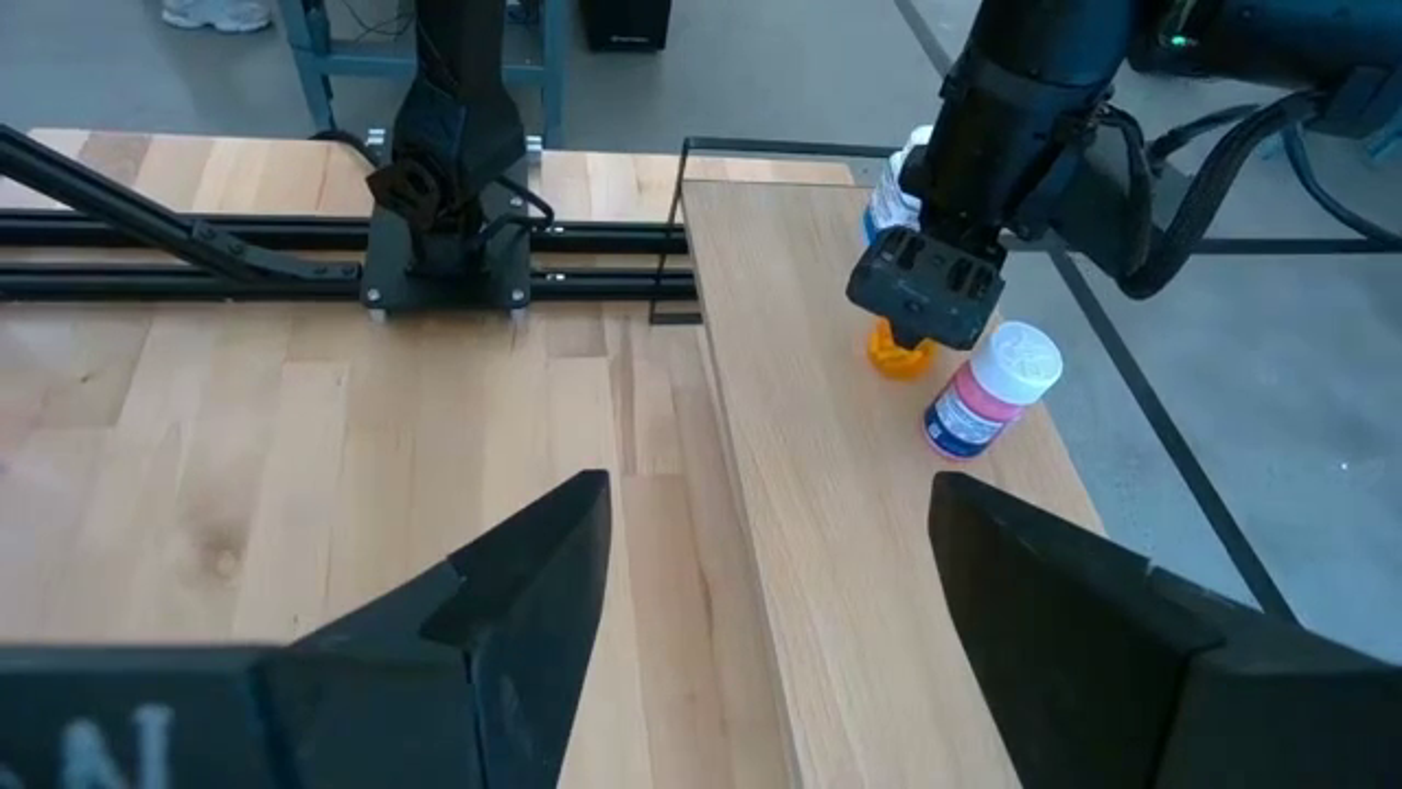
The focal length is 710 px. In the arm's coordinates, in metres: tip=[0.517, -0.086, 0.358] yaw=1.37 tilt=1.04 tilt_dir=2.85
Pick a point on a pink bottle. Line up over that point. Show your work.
Pink bottle: at (986, 389)
Going straight down, the gripper lands: below the picture
Error right in the picture ≈ 0.155 m
Error up in the picture ≈ 0.161 m
Picture right, in the arm's axes = (cos(yaw), sin(yaw)) = (cos(1.37), sin(1.37)) = (0.199, 0.980)
Picture up, in the arm's axes = (-sin(yaw), cos(yaw)) = (-0.980, 0.199)
Move = error right × picture right + error up × picture up = 0.155 × (0.199, 0.980) + 0.161 × (-0.980, 0.199) = (-0.127, 0.184) m
Goal = tip + move = (0.517, -0.086) + (-0.127, 0.184) = (0.390, 0.098) m
Distance to move = √((-0.127)² + 0.184²) = 0.224 m
Lined up before moving (within 0.02 m)? 0.224 ≥ 0.02, so no
